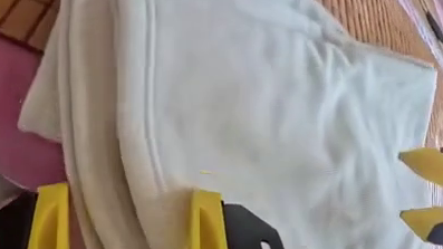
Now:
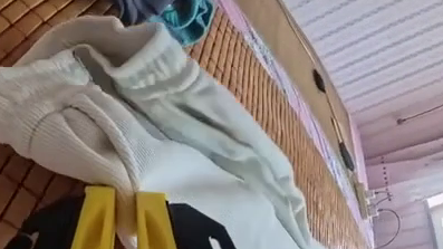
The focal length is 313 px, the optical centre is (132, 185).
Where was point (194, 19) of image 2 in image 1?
out of view
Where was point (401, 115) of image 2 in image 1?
out of view
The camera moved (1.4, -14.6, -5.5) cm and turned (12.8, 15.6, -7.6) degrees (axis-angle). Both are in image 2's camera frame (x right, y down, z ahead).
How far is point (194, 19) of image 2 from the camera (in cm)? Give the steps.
Match in image 1: out of view, so can't triangulate
Depth ≈ 57.2 cm
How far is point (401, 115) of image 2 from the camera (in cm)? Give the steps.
Match in image 1: out of view, so can't triangulate
Depth ≈ 197.5 cm
